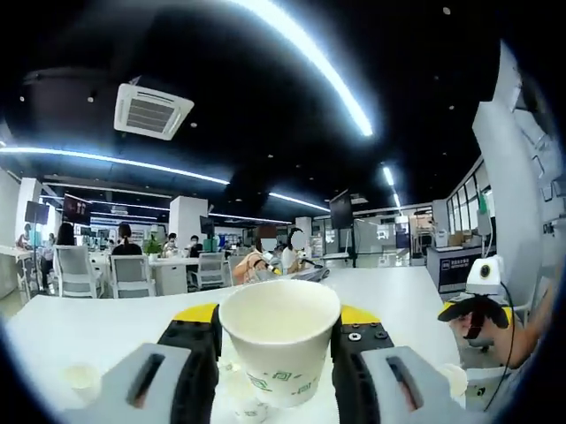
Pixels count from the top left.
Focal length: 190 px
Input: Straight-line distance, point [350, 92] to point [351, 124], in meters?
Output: I'd say 0.787 m.
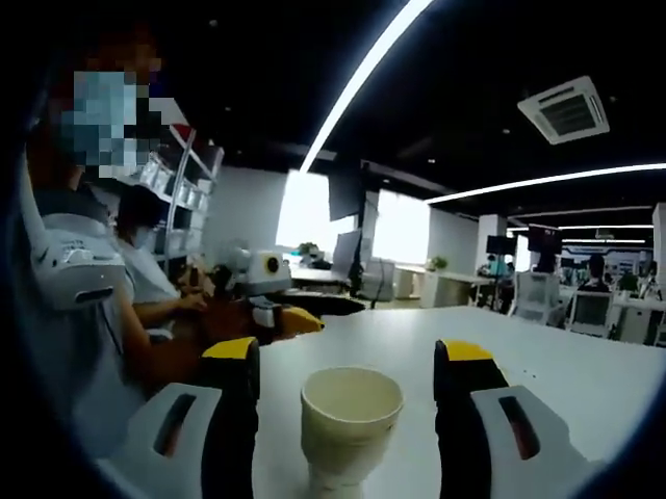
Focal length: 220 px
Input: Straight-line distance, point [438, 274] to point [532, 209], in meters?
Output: I'd say 3.744 m.
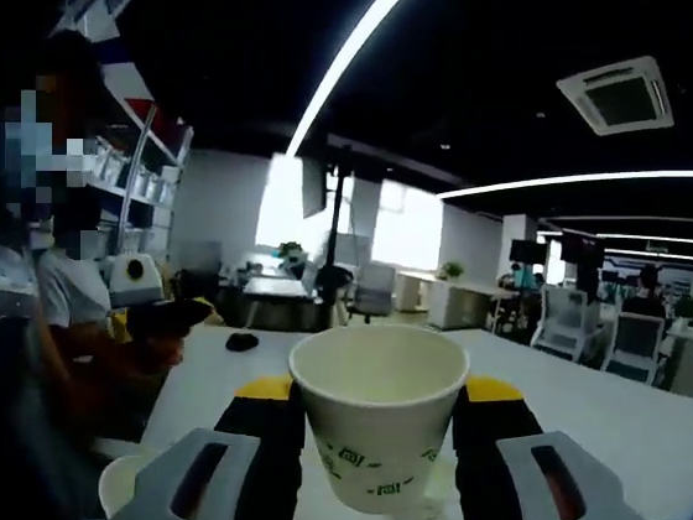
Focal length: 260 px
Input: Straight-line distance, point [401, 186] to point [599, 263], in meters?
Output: I'd say 4.508 m.
